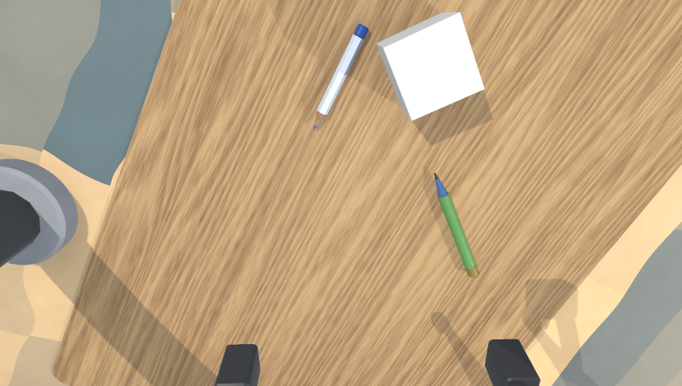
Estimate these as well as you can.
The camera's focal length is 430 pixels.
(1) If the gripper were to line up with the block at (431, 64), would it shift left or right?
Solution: right
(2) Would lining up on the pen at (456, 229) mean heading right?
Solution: Yes.
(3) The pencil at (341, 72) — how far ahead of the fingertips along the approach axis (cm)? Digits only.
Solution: 23.6
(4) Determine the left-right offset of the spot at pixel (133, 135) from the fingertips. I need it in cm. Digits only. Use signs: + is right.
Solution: -17.3
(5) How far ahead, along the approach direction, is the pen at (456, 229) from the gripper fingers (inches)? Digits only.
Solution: 9.0
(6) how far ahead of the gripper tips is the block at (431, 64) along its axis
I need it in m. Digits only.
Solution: 0.193
